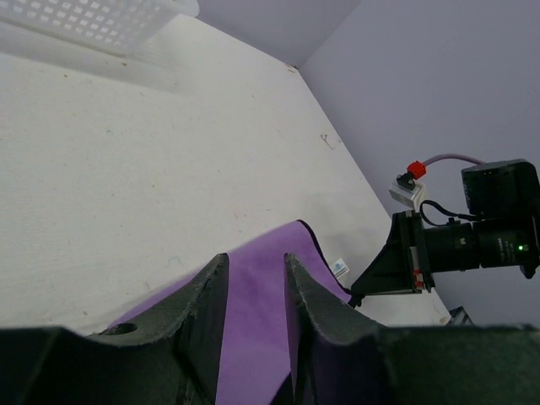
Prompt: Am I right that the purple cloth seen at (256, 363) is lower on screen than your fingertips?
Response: yes

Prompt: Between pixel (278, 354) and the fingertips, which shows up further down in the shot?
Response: pixel (278, 354)

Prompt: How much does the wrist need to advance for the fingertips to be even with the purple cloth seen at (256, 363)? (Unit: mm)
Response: 7

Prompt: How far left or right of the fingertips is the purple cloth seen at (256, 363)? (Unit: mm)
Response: 9 to the left

